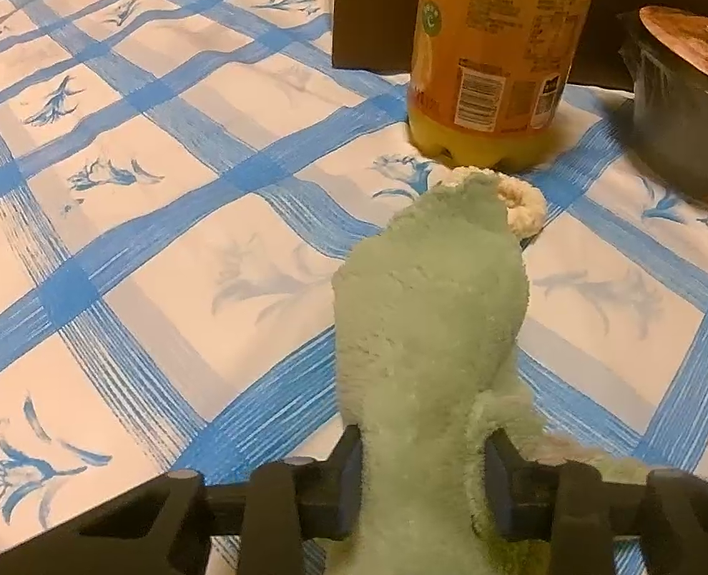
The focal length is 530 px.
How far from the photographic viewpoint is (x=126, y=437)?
178 mm

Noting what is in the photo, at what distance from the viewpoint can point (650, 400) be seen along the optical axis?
192 millimetres

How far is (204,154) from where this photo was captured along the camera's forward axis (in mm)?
278

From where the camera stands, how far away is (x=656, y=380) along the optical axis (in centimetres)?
19.8

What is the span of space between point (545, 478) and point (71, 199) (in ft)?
0.86

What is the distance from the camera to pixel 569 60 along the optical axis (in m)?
0.24

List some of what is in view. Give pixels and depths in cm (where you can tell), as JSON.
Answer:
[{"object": "orange juice bottle", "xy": [499, 21], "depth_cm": 21.4}, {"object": "cream fuzzy hair tie", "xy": [528, 204]}, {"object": "blue-checked sheet", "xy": [83, 229], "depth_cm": 24.1}, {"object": "fuzzy pale green sock", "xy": [433, 314], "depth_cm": 15.2}]

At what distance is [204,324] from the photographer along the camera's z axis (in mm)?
210

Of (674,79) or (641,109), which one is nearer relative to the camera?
(674,79)

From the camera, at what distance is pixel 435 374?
0.468 feet

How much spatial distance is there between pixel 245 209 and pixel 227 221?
1.2 cm

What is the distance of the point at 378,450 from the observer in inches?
5.20

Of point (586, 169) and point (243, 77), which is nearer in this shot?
point (586, 169)

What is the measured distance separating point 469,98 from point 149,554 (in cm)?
24.2

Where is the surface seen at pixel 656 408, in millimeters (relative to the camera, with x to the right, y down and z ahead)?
(123, 50, 189)

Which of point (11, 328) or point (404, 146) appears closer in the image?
point (11, 328)

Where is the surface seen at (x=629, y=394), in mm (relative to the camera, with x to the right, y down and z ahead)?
(112, 44, 194)

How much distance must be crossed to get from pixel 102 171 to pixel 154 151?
0.104 ft
